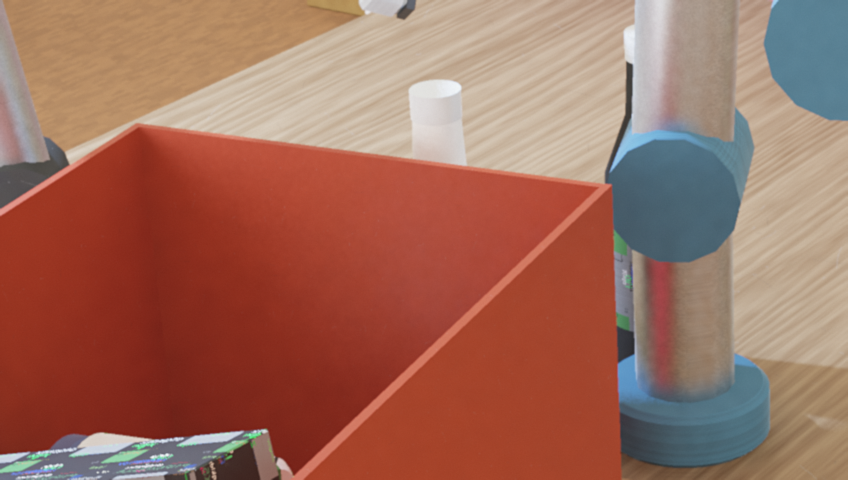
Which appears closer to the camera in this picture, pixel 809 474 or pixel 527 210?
pixel 527 210

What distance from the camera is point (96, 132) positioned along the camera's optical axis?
3.792 m

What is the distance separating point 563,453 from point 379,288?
16.5 cm

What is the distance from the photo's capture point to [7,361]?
1325 mm

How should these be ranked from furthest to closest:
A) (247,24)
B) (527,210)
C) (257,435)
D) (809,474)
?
(247,24) > (809,474) > (527,210) > (257,435)

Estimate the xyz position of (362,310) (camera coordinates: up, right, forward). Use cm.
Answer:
(-4.0, -3.5, 139.1)

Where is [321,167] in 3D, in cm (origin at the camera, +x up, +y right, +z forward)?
(4.1, -5.8, 136.5)

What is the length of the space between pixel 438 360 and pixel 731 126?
1.141 ft

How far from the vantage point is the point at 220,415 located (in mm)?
1471

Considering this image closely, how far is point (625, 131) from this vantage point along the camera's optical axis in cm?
149.8

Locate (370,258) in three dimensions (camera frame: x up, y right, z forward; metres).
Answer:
(-0.010, -0.030, 1.374)

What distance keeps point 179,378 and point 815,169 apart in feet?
1.998

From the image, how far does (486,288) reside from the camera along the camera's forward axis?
4.415 feet

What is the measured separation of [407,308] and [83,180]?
196 mm

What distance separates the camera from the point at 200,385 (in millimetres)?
1469

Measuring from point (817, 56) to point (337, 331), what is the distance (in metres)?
0.385

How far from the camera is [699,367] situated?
56.91 inches

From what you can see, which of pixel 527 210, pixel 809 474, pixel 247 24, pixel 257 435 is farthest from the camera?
pixel 247 24

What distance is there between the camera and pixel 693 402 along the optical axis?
1.454 m

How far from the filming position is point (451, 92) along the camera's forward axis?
1401 millimetres

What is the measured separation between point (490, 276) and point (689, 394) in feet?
0.588

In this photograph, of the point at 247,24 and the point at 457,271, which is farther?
the point at 247,24

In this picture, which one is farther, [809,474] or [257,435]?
[809,474]
